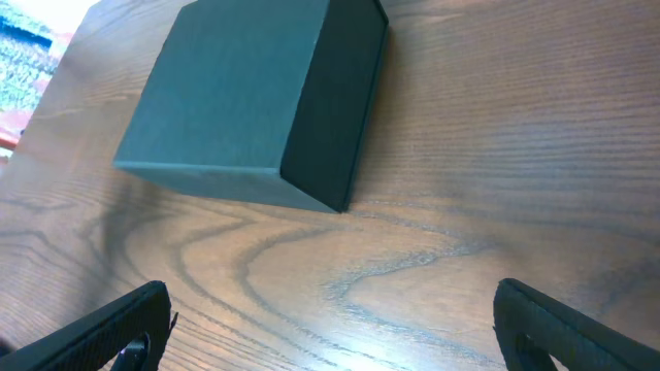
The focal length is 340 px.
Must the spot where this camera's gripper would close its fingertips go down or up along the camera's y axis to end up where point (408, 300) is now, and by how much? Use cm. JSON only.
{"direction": "down", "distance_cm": 3.8}

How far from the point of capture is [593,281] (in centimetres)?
16.7

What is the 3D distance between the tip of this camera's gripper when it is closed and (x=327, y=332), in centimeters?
15.0

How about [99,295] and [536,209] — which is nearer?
[536,209]

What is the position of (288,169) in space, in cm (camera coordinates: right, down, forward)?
(-2.2, -0.8, 19.5)

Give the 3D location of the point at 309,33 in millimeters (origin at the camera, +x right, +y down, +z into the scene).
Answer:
(-11, -98, 216)

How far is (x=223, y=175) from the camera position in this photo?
0.22 metres

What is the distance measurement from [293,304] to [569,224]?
0.608ft

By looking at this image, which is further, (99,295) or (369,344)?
(99,295)

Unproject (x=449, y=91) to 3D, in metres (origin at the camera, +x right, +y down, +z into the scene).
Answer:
(0.090, -0.068, 0.245)

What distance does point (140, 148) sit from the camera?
279 mm

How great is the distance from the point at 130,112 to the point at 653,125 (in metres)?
0.59

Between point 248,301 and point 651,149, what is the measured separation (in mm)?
278

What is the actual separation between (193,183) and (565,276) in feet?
0.86

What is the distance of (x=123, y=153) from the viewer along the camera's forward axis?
294 millimetres

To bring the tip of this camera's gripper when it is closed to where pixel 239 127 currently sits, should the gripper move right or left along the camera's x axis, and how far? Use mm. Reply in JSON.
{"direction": "left", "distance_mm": 57}

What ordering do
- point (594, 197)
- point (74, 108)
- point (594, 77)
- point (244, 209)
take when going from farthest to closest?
1. point (74, 108)
2. point (244, 209)
3. point (594, 77)
4. point (594, 197)

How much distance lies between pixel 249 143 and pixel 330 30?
9.3 cm

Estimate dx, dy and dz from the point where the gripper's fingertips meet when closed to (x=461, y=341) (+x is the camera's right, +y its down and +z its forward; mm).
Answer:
(76, 54, 92)

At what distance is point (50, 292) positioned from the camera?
0.45 m

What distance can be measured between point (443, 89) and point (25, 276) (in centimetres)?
63.7

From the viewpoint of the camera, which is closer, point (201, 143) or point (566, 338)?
point (566, 338)

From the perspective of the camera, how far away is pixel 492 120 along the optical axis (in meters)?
0.22

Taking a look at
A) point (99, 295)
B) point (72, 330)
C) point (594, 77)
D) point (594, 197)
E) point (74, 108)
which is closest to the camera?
point (72, 330)

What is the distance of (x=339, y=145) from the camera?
242 mm

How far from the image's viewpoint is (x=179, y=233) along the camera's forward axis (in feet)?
1.14

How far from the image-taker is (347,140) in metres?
0.25
